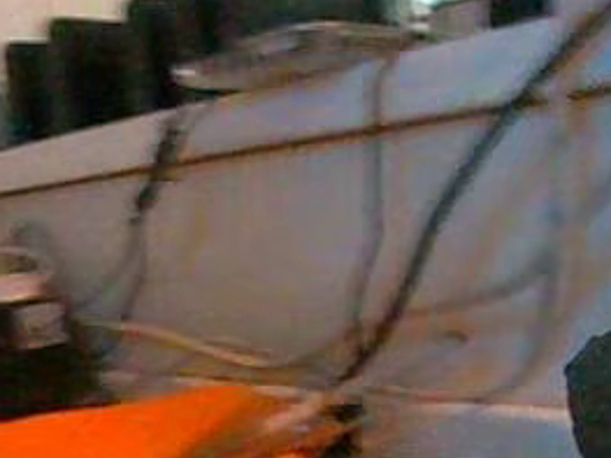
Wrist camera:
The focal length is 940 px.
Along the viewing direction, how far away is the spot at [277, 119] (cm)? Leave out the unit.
56.4
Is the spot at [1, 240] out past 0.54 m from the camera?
yes
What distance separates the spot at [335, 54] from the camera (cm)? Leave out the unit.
50.5
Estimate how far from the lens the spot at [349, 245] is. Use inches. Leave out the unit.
21.4
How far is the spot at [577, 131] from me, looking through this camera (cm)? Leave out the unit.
45.1
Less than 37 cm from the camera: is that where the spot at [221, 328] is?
no
